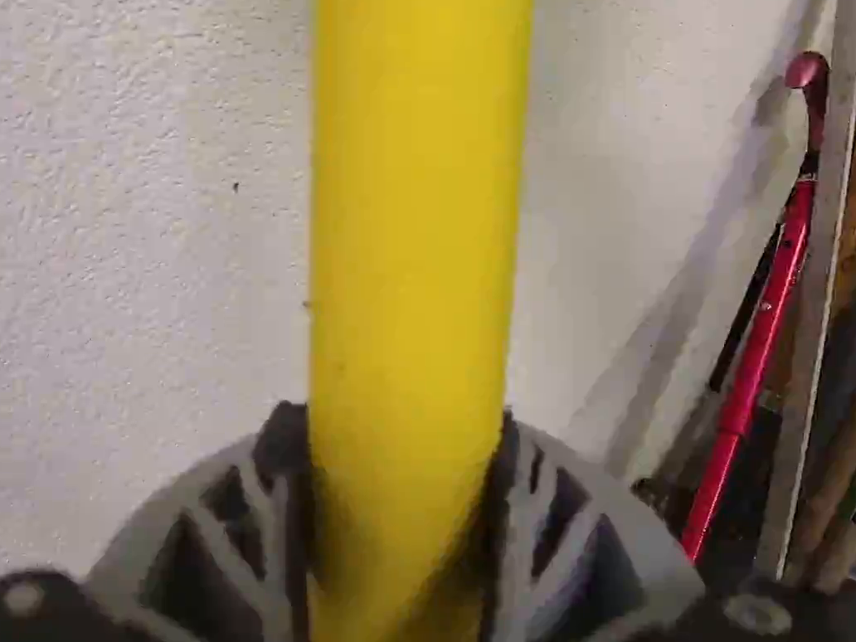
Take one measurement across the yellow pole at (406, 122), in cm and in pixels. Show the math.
Actual size ~ 2.8 cm
Opposite edges: (314, 120), (523, 125)
Size in the image = sqrt((523 - 314)**2 + (125 - 120)**2) = 209 px
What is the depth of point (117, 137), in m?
0.273
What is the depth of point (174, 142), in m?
0.288
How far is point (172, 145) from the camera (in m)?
0.288
